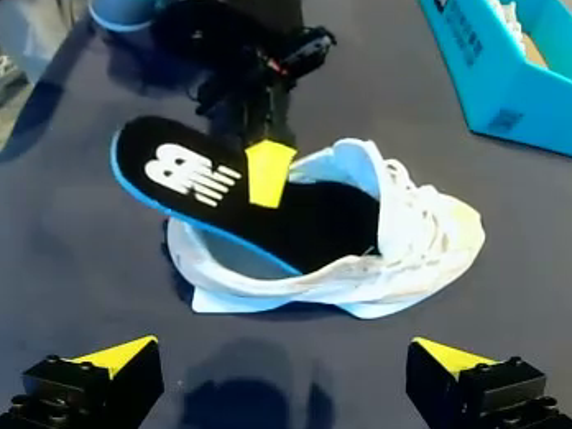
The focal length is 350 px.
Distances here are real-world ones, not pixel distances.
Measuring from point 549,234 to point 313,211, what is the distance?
35.8 cm

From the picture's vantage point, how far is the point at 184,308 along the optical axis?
0.297 m

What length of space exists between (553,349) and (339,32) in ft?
1.767

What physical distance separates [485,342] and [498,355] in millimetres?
25

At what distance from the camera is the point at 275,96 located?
0.727 ft

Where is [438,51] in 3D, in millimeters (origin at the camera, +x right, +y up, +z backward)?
(254, 273, -493)

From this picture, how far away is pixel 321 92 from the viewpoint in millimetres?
421

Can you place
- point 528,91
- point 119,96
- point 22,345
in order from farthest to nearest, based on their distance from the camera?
point 119,96, point 528,91, point 22,345

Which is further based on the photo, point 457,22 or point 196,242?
point 457,22

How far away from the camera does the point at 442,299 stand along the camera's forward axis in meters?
0.320

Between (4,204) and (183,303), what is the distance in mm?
269

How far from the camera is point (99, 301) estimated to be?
0.291 meters

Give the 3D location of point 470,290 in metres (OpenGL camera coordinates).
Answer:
(0.197, -0.080, -0.325)

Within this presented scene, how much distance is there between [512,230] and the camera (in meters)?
0.361

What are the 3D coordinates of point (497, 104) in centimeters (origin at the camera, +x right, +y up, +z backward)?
(26.9, 14.1, -36.6)

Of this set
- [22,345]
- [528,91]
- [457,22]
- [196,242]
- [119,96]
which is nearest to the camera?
[196,242]

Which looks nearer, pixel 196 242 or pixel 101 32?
pixel 196 242

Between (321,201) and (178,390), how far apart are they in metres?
0.204

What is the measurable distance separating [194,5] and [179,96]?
0.752ft

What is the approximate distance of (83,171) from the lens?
347 millimetres

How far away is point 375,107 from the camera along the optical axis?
419 millimetres

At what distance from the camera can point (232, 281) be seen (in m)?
0.233

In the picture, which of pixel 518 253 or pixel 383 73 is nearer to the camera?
pixel 518 253
